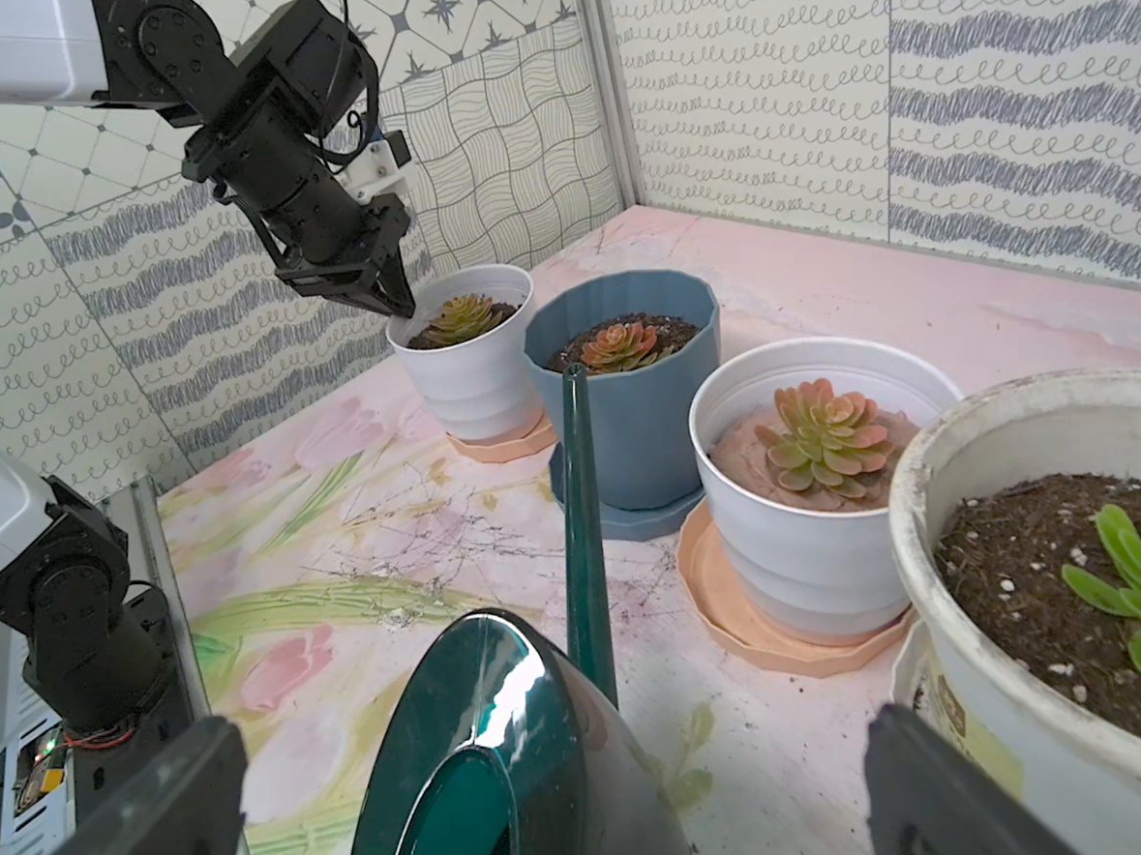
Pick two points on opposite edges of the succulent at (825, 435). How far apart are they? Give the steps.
Physical size ~ 4.9 cm
Opposite edges: (802, 491), (843, 395)
Size in the image = sqrt((843 - 802)**2 + (491 - 395)**2) = 104 px
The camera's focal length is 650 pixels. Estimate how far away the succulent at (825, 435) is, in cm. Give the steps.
Distance from the camera = focal length * physical size / size in the image = 650 * 4.9 / 104 = 30.6 cm
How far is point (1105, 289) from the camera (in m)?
0.526
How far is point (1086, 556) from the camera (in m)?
0.247
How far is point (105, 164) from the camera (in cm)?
61.6
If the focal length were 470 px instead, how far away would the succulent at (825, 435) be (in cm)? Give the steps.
Distance from the camera = focal length * physical size / size in the image = 470 * 4.9 / 104 = 22.1 cm
